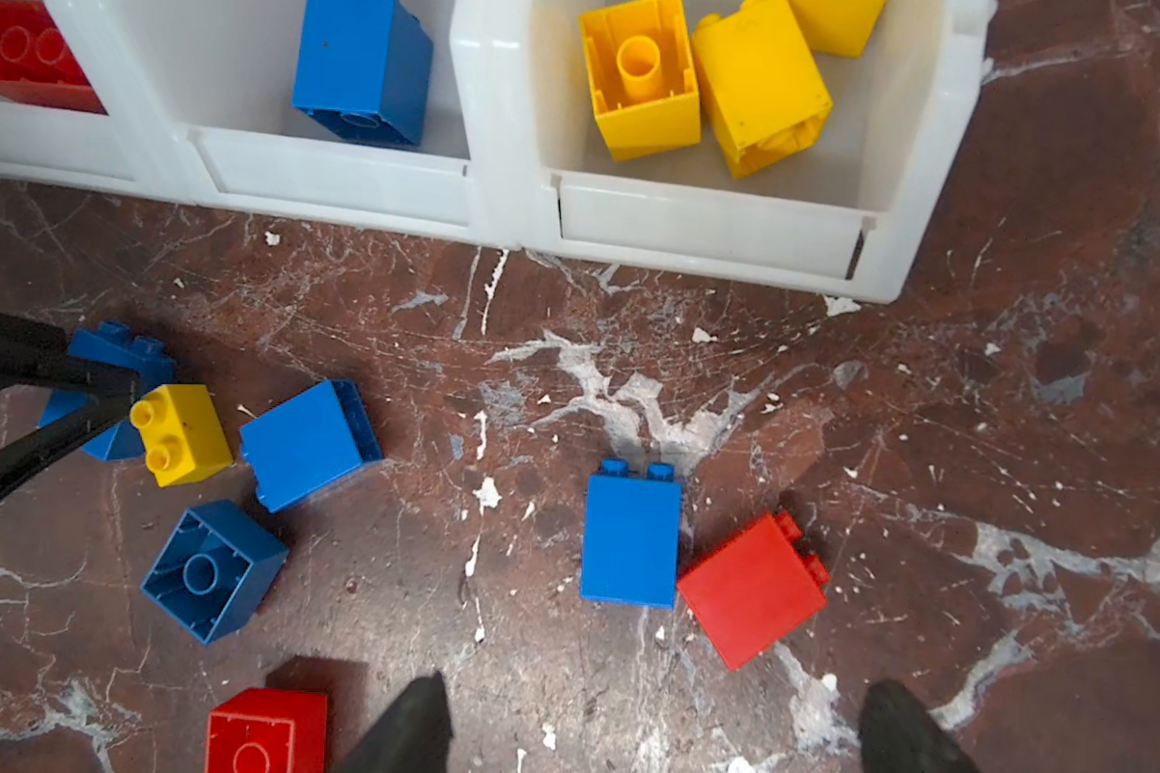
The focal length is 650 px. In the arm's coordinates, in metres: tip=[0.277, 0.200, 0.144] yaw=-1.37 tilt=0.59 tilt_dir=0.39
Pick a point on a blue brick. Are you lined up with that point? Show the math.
Blue brick: pixel (632, 539)
Where the gripper would land: (702, 532)
Offset right in the picture ≈ -0.022 m
Offset up in the picture ≈ 0.000 m
Picture right, in the arm's axes = (cos(yaw), sin(yaw)) = (cos(-1.37), sin(-1.37)) = (0.199, -0.980)
Picture up, in the arm's axes = (-sin(yaw), cos(yaw)) = (0.980, 0.199)
Move = offset right × picture right + offset up × picture up = -0.022 × (0.199, -0.980) + 0.000 × (0.980, 0.199) = (-0.004, 0.022) m
Goal = tip + move = (0.277, 0.200) + (-0.004, 0.022) = (0.273, 0.222) m
Distance to move = √((-0.004)² + 0.022²) = 0.022 m
Lined up (within 0.02 m)? 0.022 ≥ 0.02, so no
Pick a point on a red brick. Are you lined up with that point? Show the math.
Red brick: pixel (751, 590)
Where the gripper would land: (702, 532)
Offset right in the picture ≈ 0.017 m
Offset up in the picture ≈ -0.014 m
Picture right, in the arm's axes = (cos(yaw), sin(yaw)) = (cos(-1.37), sin(-1.37)) = (0.199, -0.980)
Picture up, in the arm's axes = (-sin(yaw), cos(yaw)) = (0.980, 0.199)
Move = offset right × picture right + offset up × picture up = 0.017 × (0.199, -0.980) + (-0.014) × (0.980, 0.199) = (-0.010, -0.019) m
Goal = tip + move = (0.277, 0.200) + (-0.010, -0.019) = (0.267, 0.181) m
Distance to move = √((-0.010)² + (-0.019)²) = 0.021 m
Lined up (within 0.02 m)? 0.021 ≥ 0.02, so no
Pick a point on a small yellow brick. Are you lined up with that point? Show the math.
Small yellow brick: pixel (181, 433)
Where the gripper would land: (702, 532)
Offset right in the picture ≈ -0.186 m
Offset up in the picture ≈ 0.032 m
Picture right, in the arm's axes = (cos(yaw), sin(yaw)) = (cos(-1.37), sin(-1.37)) = (0.199, -0.980)
Picture up, in the arm's axes = (-sin(yaw), cos(yaw)) = (0.980, 0.199)
Move = offset right × picture right + offset up × picture up = -0.186 × (0.199, -0.980) + 0.032 × (0.980, 0.199) = (-0.006, 0.189) m
Goal = tip + move = (0.277, 0.200) + (-0.006, 0.189) = (0.271, 0.389) m
Distance to move = √((-0.006)² + 0.189²) = 0.189 m
Lined up (within 0.02 m)? 0.189 ≥ 0.02, so no
